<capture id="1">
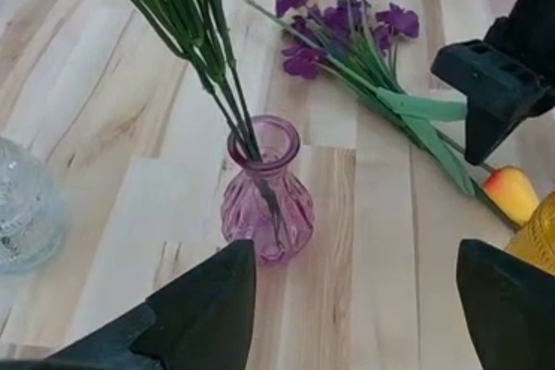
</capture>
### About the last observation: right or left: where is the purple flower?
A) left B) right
B

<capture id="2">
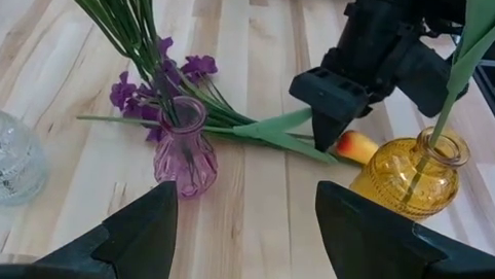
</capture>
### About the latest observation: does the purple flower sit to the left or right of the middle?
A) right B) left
B

